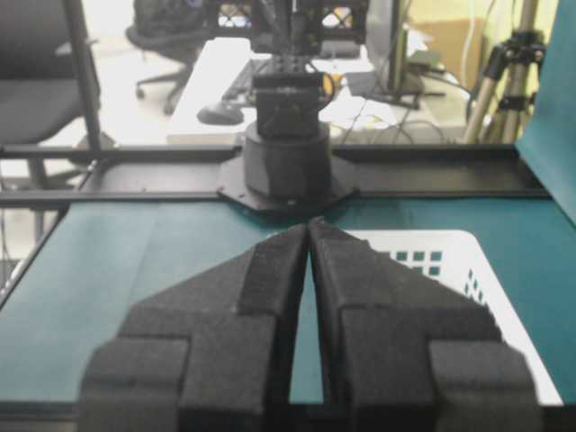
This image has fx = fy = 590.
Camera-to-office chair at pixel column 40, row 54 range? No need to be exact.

196 cm

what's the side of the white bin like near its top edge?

it has rows of small holes

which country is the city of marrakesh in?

morocco

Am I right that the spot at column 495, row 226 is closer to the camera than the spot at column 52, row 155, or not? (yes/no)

yes

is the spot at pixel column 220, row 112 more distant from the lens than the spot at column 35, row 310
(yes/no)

yes

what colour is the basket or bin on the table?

it's white.

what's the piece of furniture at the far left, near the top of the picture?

a dark office chair

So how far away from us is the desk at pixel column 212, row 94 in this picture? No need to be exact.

124 cm

